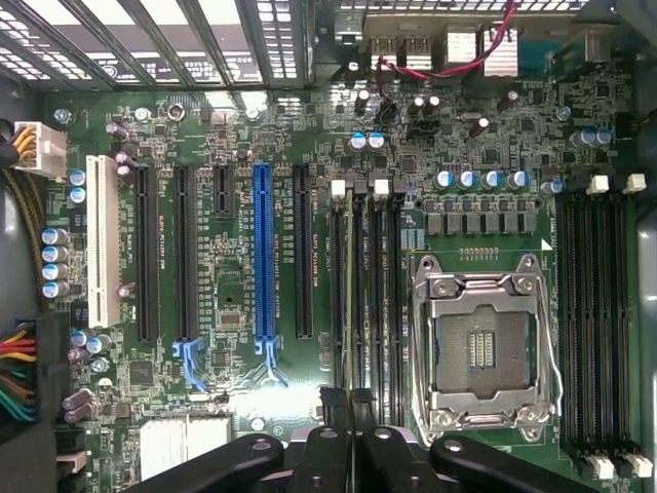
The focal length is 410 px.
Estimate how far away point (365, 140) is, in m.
0.217
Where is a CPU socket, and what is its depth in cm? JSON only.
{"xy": [485, 372], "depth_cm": 21.7}
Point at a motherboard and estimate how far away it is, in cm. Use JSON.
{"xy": [263, 256], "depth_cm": 21.2}
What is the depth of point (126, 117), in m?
0.214
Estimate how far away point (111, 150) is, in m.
0.213
